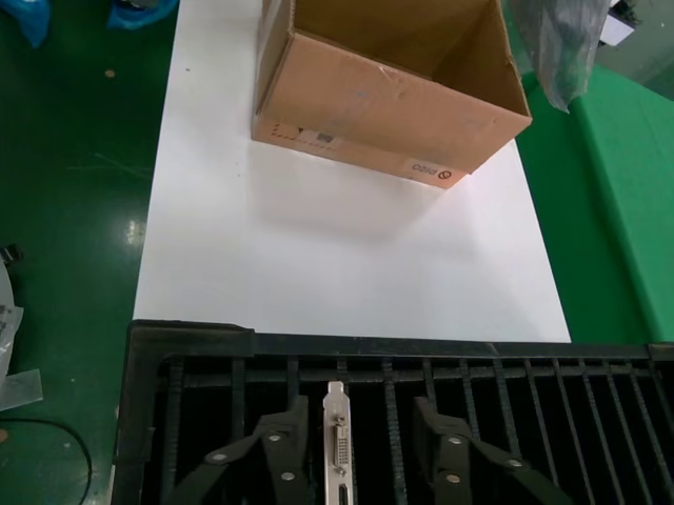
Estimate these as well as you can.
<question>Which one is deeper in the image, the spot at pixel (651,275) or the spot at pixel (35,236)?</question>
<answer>The spot at pixel (35,236).</answer>
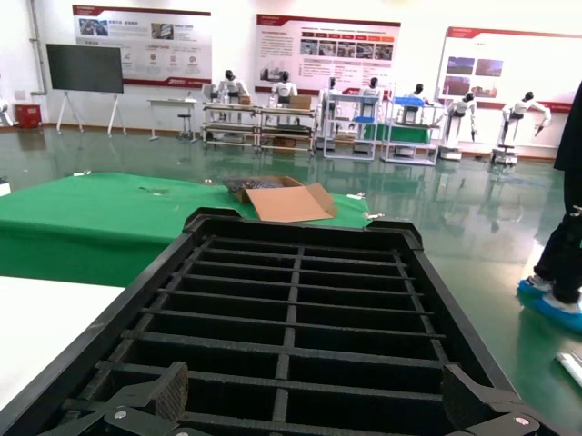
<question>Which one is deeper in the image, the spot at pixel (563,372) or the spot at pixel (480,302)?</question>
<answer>The spot at pixel (480,302).</answer>
